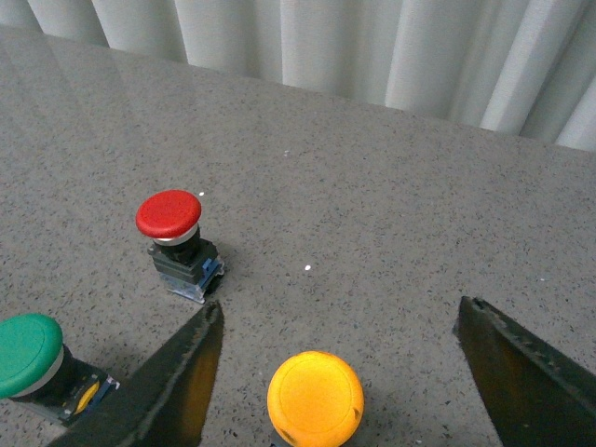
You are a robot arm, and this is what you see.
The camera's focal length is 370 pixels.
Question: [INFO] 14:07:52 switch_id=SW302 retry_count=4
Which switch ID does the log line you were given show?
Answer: The log line shows switch ID SW302.

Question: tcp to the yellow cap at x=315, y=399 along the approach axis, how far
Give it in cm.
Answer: 1.6 cm.

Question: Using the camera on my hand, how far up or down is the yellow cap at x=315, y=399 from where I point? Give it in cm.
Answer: Down by 6.1 cm.

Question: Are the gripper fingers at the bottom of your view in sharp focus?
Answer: No, the dark fingers look blurry.

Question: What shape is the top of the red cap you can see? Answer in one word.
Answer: Round

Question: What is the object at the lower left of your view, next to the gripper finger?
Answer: It is a small black object with a round green cap.

